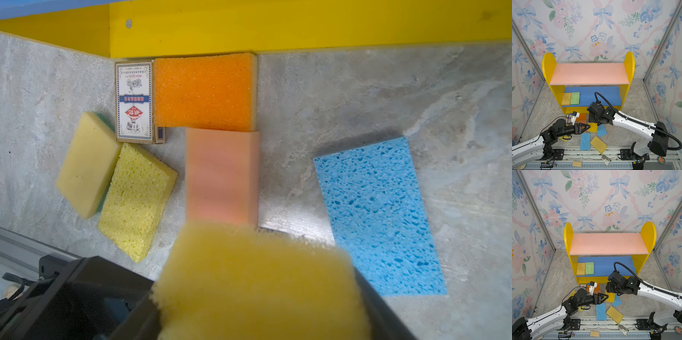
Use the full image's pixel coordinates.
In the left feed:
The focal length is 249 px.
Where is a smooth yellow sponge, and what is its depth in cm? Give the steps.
Position in the image: (87, 163)
Endpoints: (73, 208), (105, 123)
Size in pixels = sqrt((105 - 73)^2 + (208 - 123)^2) = 91 px
Actual size ≈ 12.0 cm
Distance from the camera = focal length * actual size / size in pixels = 249 * 12.0 / 91 = 32.8 cm
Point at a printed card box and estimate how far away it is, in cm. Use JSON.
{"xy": [134, 101], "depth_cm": 28.7}
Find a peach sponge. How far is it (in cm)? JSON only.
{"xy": [221, 177], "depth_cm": 24.2}
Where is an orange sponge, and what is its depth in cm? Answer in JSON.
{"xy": [205, 92], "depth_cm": 25.2}
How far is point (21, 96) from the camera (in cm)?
39.1
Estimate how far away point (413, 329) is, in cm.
21.7
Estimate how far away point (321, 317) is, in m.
0.068
